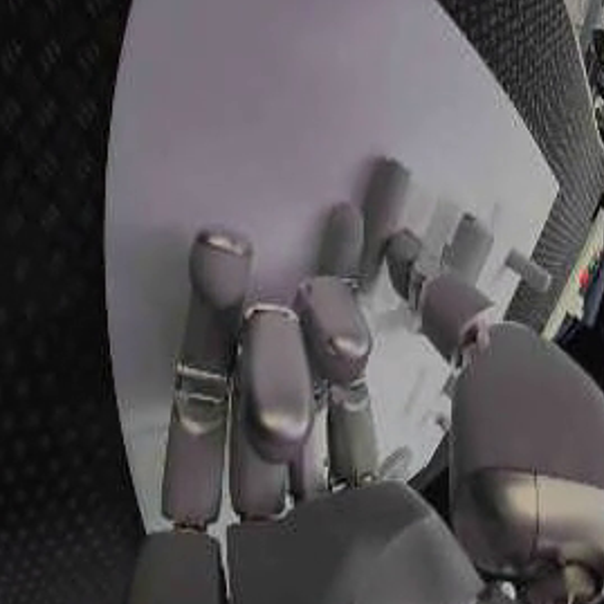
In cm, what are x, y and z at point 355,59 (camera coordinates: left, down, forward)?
(-1.6, -7.2, 9.7)

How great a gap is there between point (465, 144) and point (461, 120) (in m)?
0.014

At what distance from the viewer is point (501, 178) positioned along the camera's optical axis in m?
0.176

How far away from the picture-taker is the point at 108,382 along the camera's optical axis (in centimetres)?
10.7

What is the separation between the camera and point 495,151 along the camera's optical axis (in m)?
0.160

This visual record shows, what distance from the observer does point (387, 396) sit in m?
0.223

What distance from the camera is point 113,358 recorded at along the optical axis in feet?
0.332

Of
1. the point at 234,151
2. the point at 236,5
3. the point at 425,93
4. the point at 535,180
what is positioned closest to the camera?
the point at 236,5

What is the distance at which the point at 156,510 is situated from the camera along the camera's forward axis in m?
0.145

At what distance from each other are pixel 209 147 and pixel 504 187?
0.664ft

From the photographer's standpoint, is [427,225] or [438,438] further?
[438,438]

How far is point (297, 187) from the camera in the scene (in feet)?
0.366

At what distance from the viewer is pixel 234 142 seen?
0.093 meters

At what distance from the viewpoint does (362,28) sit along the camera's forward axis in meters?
0.092

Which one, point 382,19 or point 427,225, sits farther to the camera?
point 427,225

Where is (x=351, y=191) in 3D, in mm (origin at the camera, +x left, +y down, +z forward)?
(-20, -38, 124)

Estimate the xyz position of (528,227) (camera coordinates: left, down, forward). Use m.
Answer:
(-0.227, -0.064, 0.244)

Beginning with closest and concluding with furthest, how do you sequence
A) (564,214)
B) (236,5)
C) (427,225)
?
(236,5) → (427,225) → (564,214)

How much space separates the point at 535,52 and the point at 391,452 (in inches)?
12.54

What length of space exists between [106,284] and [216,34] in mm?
69

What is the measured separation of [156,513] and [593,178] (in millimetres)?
675

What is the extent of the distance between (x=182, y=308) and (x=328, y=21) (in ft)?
0.313
